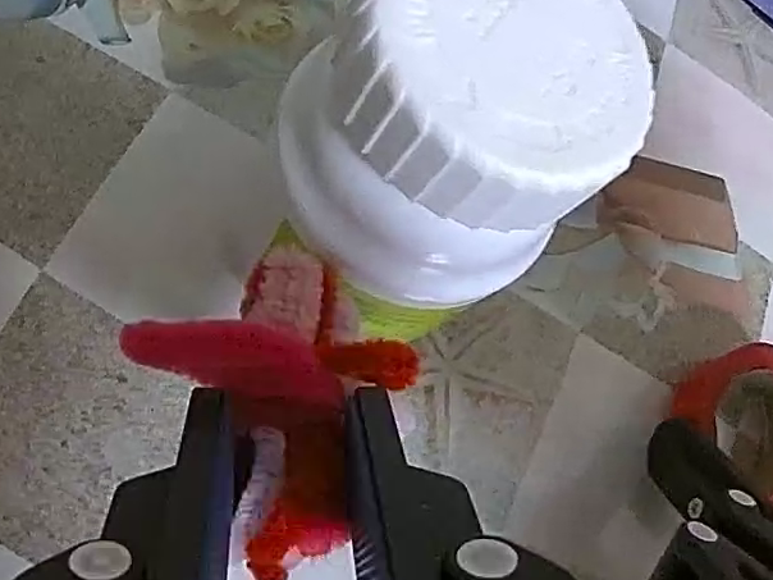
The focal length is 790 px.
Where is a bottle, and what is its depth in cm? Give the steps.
Pixel: (478, 90)
Edge pixels: (342, 21), (554, 225)
Size in pixels = √((554 - 342)² + (225 - 21)²) = 294 px
True size ≈ 4.3 cm
Distance = focal length · true size / size in pixels = 790 · 4.3 / 294 = 11.6 cm
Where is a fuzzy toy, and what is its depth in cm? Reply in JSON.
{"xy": [286, 361], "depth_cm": 11.6}
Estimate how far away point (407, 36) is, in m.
0.106
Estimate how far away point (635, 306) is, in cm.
21.5
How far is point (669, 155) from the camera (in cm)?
23.9
